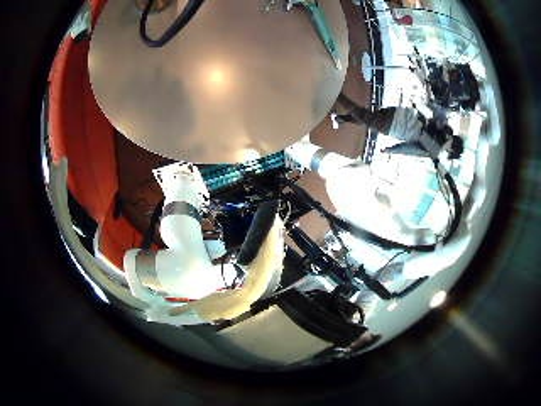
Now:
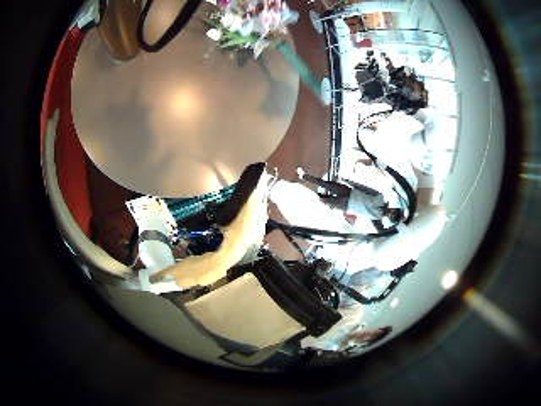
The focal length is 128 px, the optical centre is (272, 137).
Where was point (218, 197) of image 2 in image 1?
[258, 166]
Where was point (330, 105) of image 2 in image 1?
[370, 83]
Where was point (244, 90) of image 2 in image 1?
[293, 45]
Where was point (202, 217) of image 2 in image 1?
[237, 188]
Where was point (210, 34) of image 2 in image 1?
out of view
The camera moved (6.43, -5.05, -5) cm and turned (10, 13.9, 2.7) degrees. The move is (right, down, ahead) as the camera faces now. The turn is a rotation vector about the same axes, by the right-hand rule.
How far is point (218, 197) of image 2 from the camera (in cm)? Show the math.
Match in image 1: (258, 166)
Lens distortion: too large to triangulate
Estimated depth ≈ 47.0 cm
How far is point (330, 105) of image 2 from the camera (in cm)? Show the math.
Match in image 1: (370, 83)
Lens distortion: too large to triangulate
Estimated depth ≈ 293.6 cm
